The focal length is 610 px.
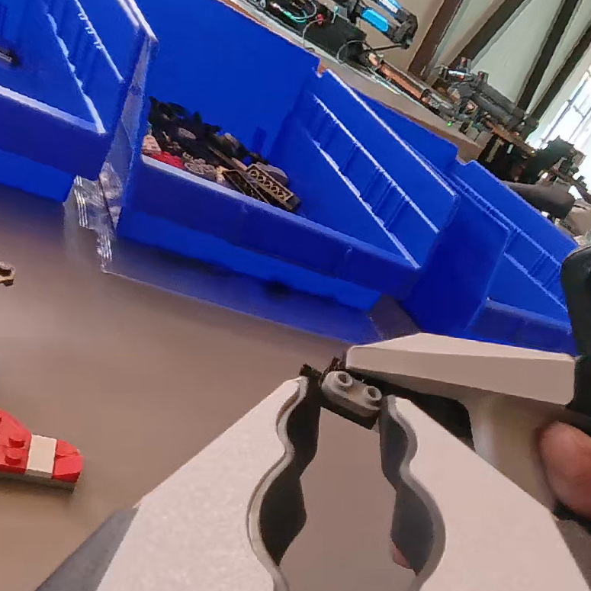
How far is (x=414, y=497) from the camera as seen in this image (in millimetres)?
93

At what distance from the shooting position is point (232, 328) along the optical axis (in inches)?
14.12

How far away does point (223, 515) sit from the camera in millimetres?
89

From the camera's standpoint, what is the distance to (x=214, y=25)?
604 millimetres

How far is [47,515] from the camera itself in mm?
193

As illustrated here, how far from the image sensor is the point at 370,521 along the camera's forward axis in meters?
0.264
